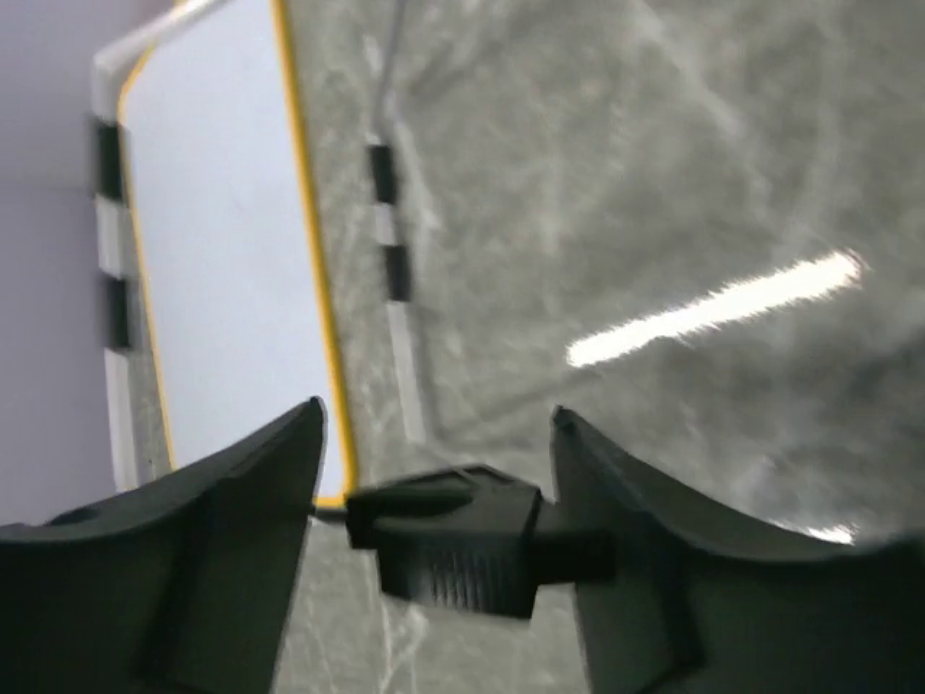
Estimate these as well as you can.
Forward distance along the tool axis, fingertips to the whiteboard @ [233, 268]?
0.203 meters
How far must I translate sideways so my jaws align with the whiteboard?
0.150 meters left
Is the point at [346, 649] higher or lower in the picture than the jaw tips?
lower
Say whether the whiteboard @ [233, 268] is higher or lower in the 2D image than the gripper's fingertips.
higher
